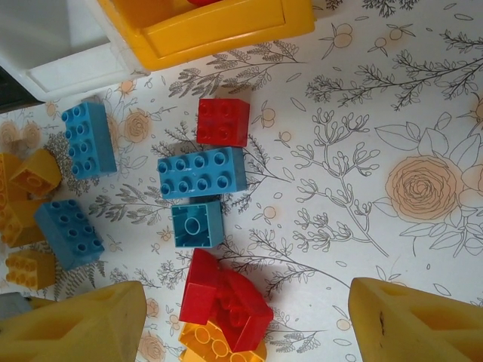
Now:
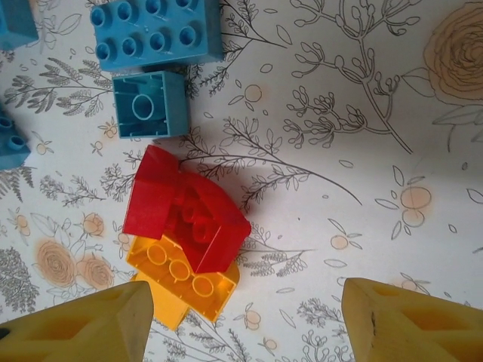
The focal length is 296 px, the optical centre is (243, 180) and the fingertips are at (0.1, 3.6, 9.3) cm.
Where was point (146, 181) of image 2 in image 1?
[196, 282]
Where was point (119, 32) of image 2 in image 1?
[176, 176]
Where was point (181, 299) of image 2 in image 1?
out of view
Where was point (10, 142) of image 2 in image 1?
[92, 244]
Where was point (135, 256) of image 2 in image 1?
[185, 336]
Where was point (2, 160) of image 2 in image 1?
[86, 258]
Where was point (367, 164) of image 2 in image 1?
[357, 264]
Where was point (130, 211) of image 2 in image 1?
[183, 304]
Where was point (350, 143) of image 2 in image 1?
[342, 249]
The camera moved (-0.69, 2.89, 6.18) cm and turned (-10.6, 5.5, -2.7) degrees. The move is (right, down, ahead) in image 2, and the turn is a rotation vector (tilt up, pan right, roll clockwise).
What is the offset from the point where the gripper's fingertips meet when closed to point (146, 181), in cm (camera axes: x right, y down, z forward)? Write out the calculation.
Same point in image 1: (196, 282)
Lens distortion: small
With the camera's turn undone = (196, 282) rotated by (10.6, -5.5, 2.7) degrees = (166, 222)
Disparity in y = 222 - 181 = 41 px
Pixels from centre = 222 - 180 = 42 px
Depth = (focal length * move down - pixels from centre * move ahead) / disparity = (296 * 2.89 - 42 * 6.18) / 41 = (855.44 - 259.56) / 41 = 595.88 / 41 = 14.5 cm
Right of the camera = (x - centre x) * depth / focal length = (146 - 243) * 14.5 / 296 = -4.8 cm
Down from the camera = (y - centre y) * depth / focal length = (181 - 180) * 14.5 / 296 = 0.0 cm
Offset = (right, down, depth) - fingertips = (-4.8, 0.0, 14.5) - (0.1, 3.6, 9.3) = (-4.9, -3.6, 5.2) cm
Would the fingertips close on that exact spot? no
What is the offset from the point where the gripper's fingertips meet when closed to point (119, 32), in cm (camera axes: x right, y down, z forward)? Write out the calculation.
Same point in image 1: (176, 176)
Lens distortion: small
With the camera's turn undone = (176, 176) rotated by (10.6, -5.5, 2.7) degrees = (145, 116)
Disparity in y = 116 - 32 = 84 px
Pixels from centre = 116 - 180 = -64 px
Depth = (focal length * move down - pixels from centre * move ahead) / disparity = (296 * 2.89 - (-64) * 6.18) / 84 = (855.44 - (-395.52)) / 84 = 1250.96 / 84 = 14.9 cm
Right of the camera ≈ -6.3 cm
Down from the camera ≈ -7.6 cm
Offset = (right, down, depth) - fingertips = (-6.3, -7.6, 14.9) - (0.1, 3.6, 9.3) = (-6.4, -11.2, 5.6) cm
Would the fingertips close on that exact spot? no
